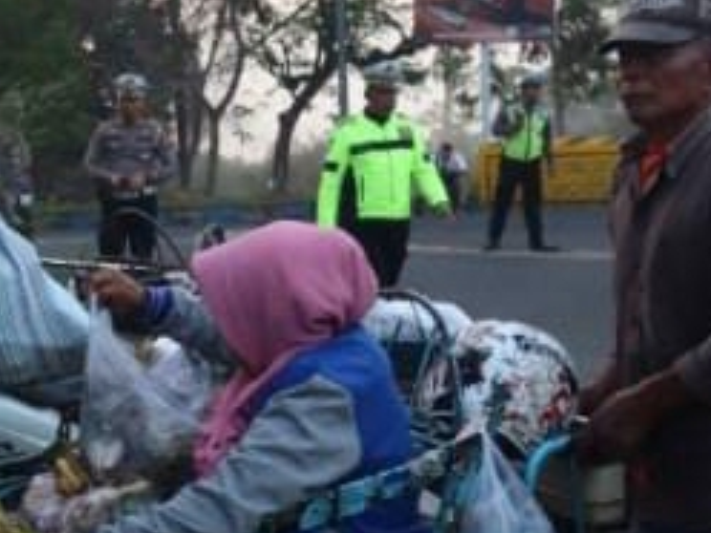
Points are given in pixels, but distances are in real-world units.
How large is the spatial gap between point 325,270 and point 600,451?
57cm

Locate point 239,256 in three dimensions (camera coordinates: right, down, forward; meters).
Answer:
(-0.20, -0.02, 3.25)

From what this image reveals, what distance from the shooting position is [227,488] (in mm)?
3018

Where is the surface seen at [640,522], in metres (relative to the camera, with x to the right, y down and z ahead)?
(0.50, 0.46, 3.36)

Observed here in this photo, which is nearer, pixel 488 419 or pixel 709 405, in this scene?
pixel 709 405

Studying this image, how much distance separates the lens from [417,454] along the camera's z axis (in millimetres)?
3549

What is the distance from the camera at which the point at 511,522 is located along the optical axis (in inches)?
127

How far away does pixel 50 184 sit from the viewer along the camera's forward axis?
35744 millimetres

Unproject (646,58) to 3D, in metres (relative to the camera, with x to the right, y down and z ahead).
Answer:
(0.49, -0.35, 3.18)

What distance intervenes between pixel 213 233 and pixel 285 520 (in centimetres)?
371

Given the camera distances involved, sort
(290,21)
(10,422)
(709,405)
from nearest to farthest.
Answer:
(709,405) → (10,422) → (290,21)

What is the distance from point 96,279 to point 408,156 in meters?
8.12

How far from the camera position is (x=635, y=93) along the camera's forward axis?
3200mm

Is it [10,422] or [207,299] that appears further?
[10,422]

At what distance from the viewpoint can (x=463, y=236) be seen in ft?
71.2

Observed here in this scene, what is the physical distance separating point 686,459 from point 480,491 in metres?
0.35

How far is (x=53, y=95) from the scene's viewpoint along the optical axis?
1546cm

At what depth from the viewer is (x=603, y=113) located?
7130cm

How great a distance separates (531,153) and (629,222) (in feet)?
49.9

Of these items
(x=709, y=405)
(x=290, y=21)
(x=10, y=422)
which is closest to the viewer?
(x=709, y=405)

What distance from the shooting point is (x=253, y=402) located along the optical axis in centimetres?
322

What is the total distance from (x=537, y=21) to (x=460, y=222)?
15.4 ft
